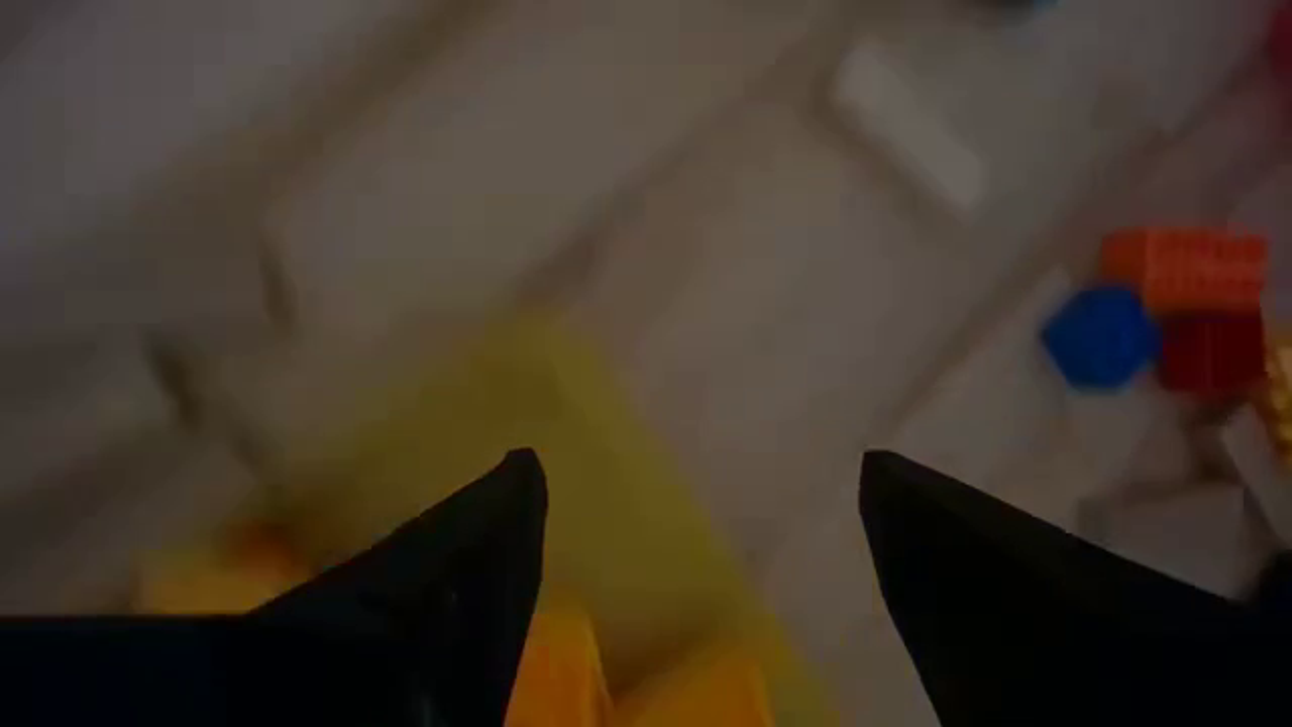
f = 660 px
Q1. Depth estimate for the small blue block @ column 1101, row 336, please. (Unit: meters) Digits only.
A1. 0.257

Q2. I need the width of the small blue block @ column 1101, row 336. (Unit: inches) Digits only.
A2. 1.6

